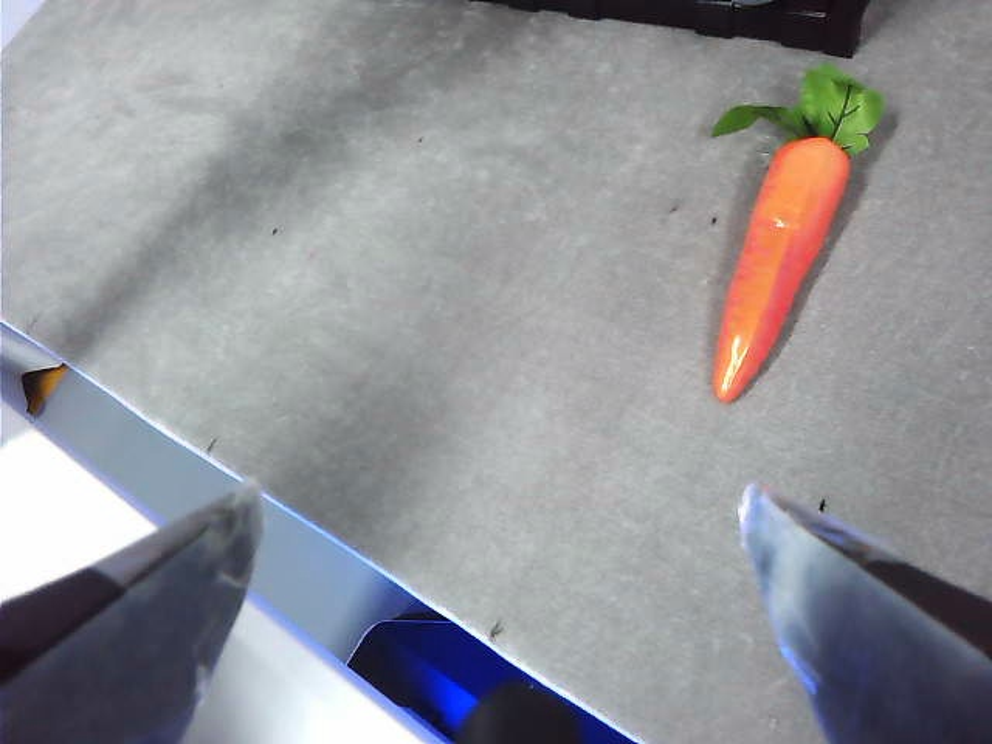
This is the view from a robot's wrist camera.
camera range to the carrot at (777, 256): 13.4 inches.
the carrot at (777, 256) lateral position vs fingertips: 5.2 inches right.
